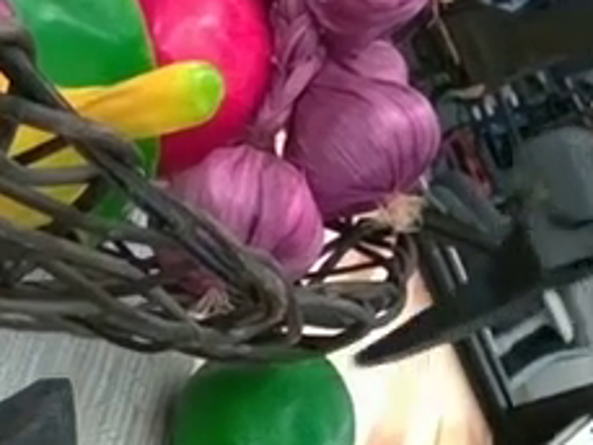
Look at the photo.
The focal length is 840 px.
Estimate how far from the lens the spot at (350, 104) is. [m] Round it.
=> ~0.25 m.
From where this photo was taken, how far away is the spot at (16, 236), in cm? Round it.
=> ~14 cm.
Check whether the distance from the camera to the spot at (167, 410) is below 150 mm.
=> No.
